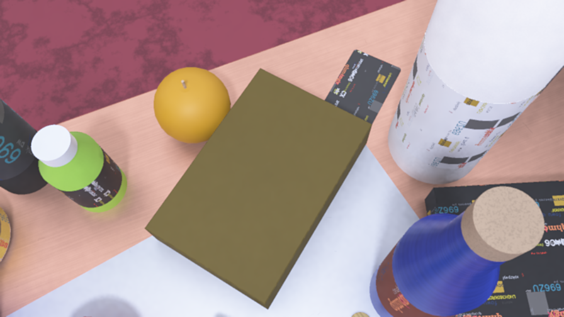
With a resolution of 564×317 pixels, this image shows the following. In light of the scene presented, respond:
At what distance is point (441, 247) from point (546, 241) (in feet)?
0.648

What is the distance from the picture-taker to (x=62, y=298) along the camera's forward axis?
434 millimetres

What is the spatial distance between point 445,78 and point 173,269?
0.279m

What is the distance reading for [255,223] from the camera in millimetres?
411

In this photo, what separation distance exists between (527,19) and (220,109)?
0.880ft

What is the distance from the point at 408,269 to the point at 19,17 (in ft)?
5.047

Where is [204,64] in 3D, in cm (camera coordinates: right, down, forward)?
(-21.6, -26.4, 138.6)

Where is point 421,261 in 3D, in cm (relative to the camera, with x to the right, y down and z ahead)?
(7.8, 5.8, 27.8)

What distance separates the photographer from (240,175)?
0.428 meters

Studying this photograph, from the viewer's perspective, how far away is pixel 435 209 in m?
0.422

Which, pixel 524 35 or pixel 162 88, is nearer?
pixel 524 35

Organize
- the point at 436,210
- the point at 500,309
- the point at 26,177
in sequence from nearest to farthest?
the point at 500,309, the point at 436,210, the point at 26,177

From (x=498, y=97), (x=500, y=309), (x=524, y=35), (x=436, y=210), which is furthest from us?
(x=436, y=210)

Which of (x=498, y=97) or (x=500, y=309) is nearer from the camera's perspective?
(x=498, y=97)

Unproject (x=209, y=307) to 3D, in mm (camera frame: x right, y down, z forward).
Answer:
(-62, 128, 427)

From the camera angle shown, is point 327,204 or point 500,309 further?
point 327,204

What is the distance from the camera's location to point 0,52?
1.426 metres

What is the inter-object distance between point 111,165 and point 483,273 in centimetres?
31.7

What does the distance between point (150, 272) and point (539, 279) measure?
1.066 feet

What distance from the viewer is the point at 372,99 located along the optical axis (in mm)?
499

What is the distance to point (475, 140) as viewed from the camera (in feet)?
1.222

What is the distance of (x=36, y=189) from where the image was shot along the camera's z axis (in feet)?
1.548

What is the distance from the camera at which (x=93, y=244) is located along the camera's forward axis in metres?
0.452
